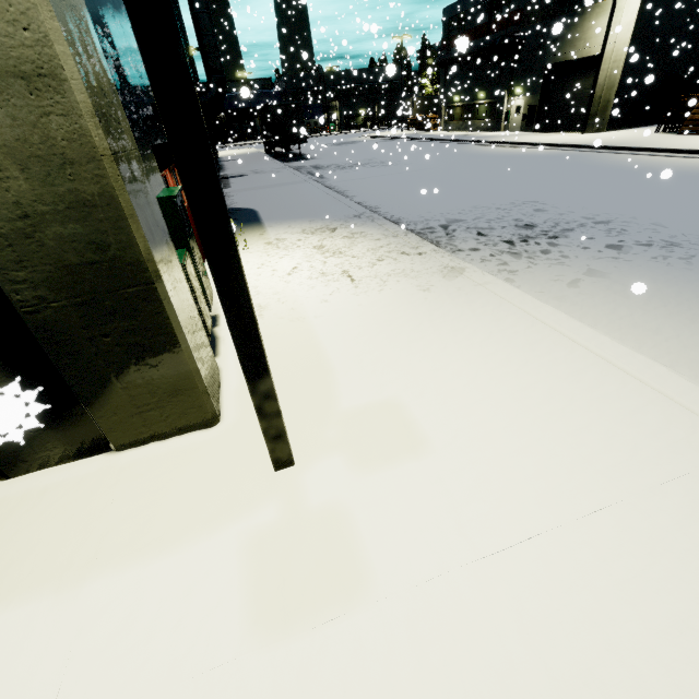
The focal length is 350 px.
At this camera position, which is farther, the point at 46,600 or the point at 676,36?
the point at 676,36

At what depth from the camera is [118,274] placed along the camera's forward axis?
2.55m

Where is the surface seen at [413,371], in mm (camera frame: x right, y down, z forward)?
(726, 254, 3969)

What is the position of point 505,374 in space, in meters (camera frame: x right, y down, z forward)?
(1.68, 0.27, 3.77)

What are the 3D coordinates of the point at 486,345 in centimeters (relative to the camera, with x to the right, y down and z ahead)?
(167, -5, 425)

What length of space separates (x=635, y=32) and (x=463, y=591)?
33.0m

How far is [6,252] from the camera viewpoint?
229 centimetres

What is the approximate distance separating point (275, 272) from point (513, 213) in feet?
24.0

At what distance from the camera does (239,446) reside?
3262 mm

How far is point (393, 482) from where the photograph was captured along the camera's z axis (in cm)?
281

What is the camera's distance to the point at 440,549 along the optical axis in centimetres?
234

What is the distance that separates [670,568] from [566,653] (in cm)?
90

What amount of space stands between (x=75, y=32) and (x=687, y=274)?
27.5 ft

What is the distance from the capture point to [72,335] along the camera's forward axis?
2.67 m

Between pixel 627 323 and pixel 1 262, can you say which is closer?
pixel 1 262

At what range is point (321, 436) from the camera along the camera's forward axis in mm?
3271

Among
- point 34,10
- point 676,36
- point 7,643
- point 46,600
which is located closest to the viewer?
point 34,10

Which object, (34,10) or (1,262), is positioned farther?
(1,262)

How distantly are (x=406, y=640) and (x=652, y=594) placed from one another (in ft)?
4.81

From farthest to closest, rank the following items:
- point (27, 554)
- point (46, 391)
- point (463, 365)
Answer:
1. point (463, 365)
2. point (46, 391)
3. point (27, 554)

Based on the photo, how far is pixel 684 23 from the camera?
2225 centimetres

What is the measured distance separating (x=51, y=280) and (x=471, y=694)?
3563 millimetres

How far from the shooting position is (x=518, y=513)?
2498mm
